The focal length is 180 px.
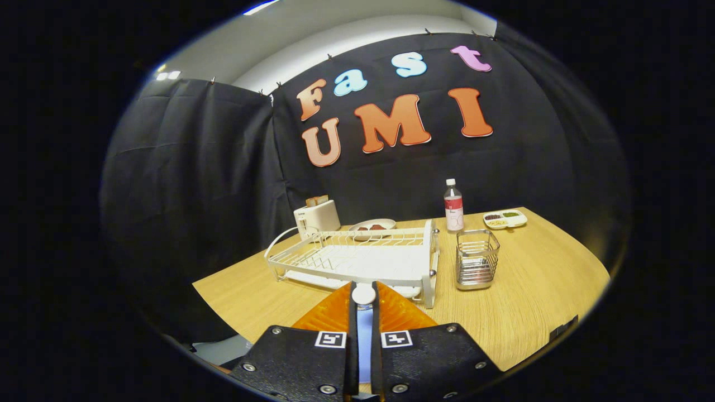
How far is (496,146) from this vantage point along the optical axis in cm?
59.0

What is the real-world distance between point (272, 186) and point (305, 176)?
24.5 cm

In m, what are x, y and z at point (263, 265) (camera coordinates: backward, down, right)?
(-0.557, 0.234, -0.354)

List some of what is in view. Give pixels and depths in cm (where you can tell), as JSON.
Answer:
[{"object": "wire basket", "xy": [477, 259]}, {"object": "bench", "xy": [536, 290]}, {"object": "dish rack", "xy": [357, 259], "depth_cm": 47.5}, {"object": "spoon", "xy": [363, 330]}]

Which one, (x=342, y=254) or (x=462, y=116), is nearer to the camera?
(x=342, y=254)

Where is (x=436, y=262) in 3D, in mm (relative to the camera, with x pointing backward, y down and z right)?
(-369, 137, 164)

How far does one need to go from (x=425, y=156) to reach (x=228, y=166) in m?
1.069

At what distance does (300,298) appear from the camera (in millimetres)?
337

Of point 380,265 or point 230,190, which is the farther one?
point 230,190

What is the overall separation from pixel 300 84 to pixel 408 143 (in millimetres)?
917

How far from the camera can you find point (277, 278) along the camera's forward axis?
427 millimetres

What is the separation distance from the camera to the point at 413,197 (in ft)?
2.636

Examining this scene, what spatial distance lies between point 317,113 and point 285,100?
1.230 feet

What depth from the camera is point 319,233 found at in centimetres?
59.6

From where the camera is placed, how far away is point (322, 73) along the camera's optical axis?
0.849 m

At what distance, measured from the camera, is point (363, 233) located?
1.746 ft

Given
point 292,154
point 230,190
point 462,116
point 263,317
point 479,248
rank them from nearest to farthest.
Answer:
1. point 263,317
2. point 479,248
3. point 462,116
4. point 230,190
5. point 292,154

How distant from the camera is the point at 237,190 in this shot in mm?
883
